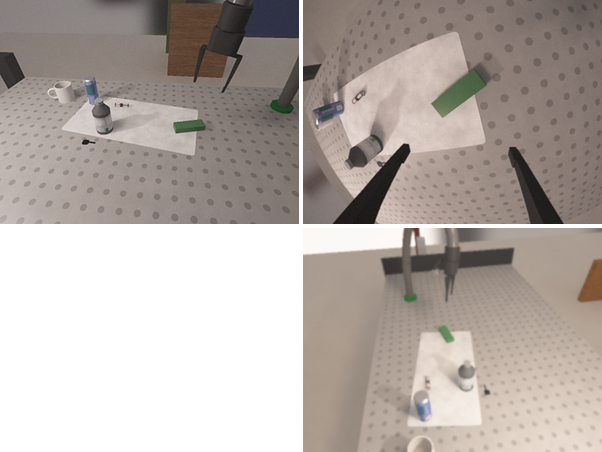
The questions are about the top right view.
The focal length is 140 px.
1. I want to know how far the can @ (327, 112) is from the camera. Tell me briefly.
37.1 cm or so.
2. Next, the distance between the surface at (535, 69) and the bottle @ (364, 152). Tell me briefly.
Close to 49.8 cm.
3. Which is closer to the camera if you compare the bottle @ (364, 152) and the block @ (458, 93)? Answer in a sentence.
The block is closer to the camera.
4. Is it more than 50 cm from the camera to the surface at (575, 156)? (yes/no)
No
